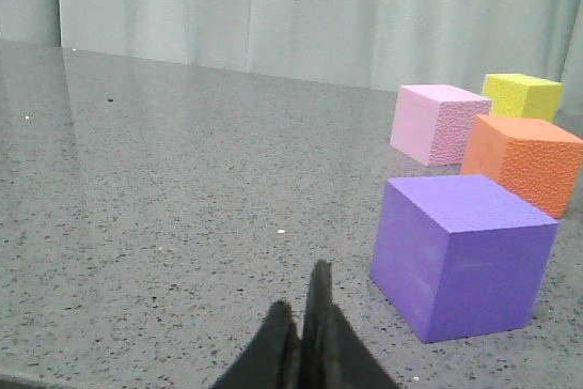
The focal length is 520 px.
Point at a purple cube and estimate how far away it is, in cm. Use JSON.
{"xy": [462, 251], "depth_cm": 22.8}
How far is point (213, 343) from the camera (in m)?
0.231
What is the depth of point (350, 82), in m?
0.771
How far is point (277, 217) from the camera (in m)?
0.351
